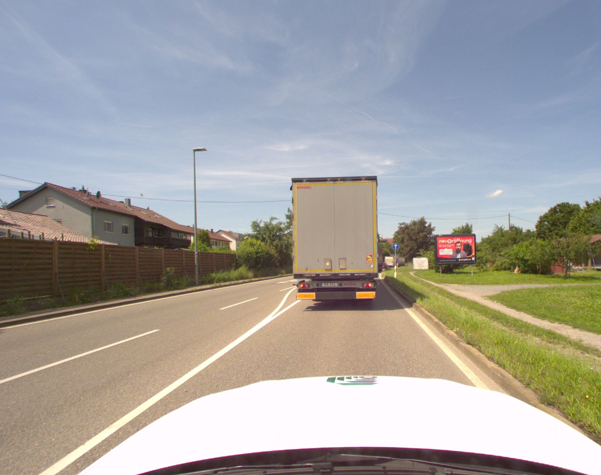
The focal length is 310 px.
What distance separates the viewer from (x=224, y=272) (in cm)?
2354

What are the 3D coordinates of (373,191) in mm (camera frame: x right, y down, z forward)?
(2229, -1340, 9163)

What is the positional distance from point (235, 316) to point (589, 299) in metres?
13.1

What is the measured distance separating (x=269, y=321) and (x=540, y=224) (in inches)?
2845

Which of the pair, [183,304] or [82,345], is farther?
[183,304]

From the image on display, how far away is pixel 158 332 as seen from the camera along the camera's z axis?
726 centimetres

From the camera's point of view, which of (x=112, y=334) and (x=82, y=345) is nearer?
(x=82, y=345)

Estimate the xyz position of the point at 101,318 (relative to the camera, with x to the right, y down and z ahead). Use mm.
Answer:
(-5363, 2242, 9411)

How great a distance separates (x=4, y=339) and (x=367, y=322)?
24.8 feet

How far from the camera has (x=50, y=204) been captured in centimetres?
3803

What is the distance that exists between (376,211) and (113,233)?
128ft

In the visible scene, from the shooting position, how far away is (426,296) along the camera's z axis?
9819 mm

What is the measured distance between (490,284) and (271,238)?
72.1 ft

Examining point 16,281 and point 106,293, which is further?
point 106,293

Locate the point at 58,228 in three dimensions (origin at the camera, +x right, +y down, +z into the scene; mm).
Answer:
(-21088, -642, 31615)

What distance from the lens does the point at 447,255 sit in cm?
2764

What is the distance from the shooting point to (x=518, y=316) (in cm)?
863

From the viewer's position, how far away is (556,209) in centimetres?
5735

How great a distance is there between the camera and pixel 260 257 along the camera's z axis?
28615mm

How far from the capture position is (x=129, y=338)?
670cm

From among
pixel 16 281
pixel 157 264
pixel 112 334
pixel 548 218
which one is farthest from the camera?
pixel 548 218

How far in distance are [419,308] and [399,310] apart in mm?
591

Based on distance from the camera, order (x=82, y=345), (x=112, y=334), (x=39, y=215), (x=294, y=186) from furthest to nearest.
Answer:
(x=39, y=215)
(x=294, y=186)
(x=112, y=334)
(x=82, y=345)
